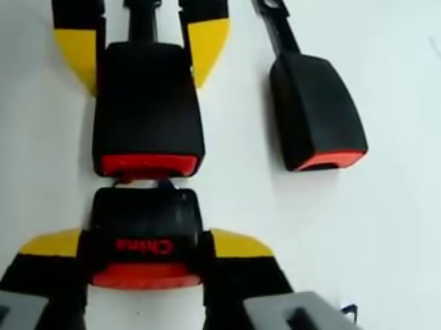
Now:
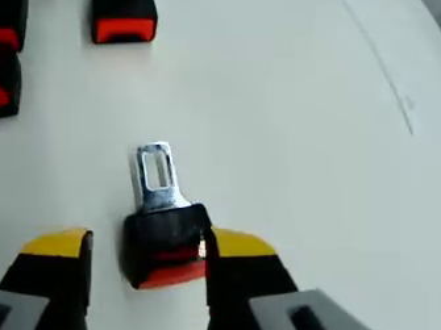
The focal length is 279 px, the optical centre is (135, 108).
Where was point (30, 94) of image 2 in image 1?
hidden
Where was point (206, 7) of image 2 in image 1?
[375, 110]
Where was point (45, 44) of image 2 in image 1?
[221, 164]
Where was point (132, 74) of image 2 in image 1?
[323, 215]
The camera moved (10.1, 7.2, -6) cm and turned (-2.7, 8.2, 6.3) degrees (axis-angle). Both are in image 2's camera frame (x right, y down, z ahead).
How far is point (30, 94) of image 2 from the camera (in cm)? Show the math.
Same point in image 1: hidden, so can't triangulate
Estimated depth ≈ 19.2 cm
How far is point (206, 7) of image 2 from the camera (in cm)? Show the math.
Same point in image 1: (375, 110)
Lens distortion: too large to triangulate
Estimated depth ≈ 25.3 cm
